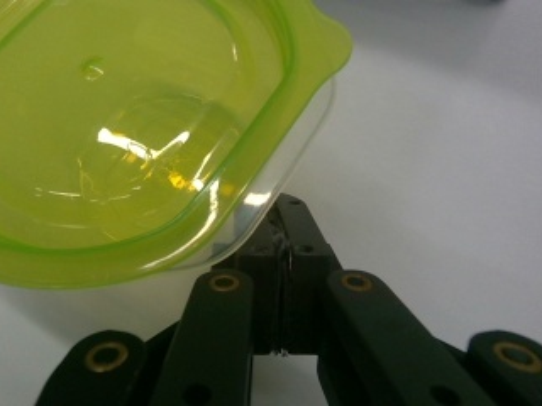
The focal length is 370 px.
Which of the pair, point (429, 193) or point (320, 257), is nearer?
point (320, 257)

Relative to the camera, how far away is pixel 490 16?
0.526 ft

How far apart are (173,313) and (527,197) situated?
0.123m

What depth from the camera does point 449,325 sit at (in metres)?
0.118

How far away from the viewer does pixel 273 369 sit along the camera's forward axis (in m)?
0.117

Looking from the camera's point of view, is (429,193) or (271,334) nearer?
(271,334)

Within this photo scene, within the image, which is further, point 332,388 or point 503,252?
point 503,252

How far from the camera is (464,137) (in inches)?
5.56

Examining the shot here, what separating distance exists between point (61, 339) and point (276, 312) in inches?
3.40

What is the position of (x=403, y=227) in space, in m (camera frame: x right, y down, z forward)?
(0.045, 0.008, 0.130)

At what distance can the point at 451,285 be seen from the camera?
123 millimetres

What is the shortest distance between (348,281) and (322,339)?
13 millimetres

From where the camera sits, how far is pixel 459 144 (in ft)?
0.460

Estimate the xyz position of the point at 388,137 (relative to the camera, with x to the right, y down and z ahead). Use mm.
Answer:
(43, -24, 142)

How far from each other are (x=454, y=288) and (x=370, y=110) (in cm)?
7.0

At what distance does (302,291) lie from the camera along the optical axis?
0.079m

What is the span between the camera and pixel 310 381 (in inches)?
4.59
